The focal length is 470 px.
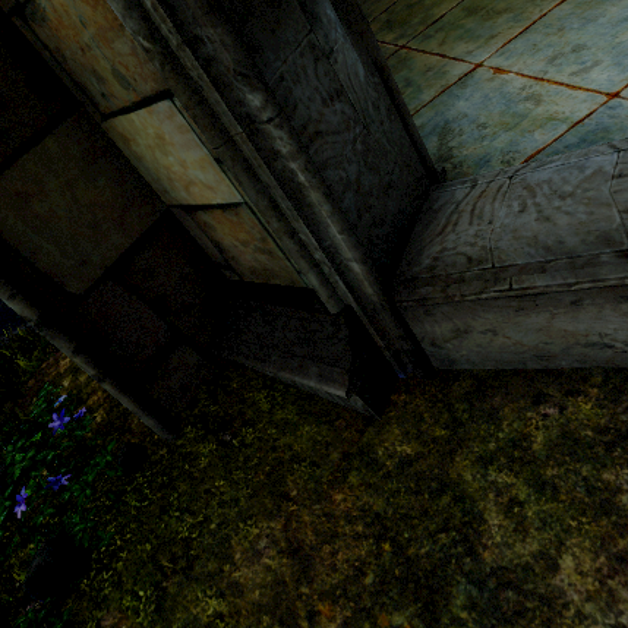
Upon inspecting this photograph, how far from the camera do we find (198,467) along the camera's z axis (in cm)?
224

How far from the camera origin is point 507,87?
274 cm

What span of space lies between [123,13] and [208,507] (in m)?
1.86

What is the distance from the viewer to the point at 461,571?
161cm

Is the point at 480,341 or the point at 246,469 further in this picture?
the point at 246,469

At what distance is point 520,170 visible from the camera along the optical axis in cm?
188

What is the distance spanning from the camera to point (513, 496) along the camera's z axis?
168 centimetres

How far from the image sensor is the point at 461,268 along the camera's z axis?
5.69 ft

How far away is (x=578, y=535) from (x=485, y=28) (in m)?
3.40

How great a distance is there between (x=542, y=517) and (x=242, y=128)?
159 cm

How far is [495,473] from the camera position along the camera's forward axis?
176 cm

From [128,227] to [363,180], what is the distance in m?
1.10

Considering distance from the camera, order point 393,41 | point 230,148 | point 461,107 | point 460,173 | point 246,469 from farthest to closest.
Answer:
1. point 393,41
2. point 461,107
3. point 460,173
4. point 246,469
5. point 230,148

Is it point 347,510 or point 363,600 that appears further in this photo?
point 347,510

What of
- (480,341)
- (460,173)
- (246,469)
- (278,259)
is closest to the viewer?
(480,341)

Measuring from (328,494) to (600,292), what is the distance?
1281 millimetres

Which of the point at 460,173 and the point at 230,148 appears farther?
the point at 460,173

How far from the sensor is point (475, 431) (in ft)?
6.22

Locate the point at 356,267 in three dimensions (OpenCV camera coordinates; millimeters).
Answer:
(156, -175, 1692)

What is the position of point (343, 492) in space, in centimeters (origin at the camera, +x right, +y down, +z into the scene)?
(12, 72, 197)

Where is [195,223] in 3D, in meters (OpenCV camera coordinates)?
(-0.55, -0.43, 2.19)

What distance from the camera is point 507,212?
5.83 feet

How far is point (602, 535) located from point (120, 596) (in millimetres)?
1810
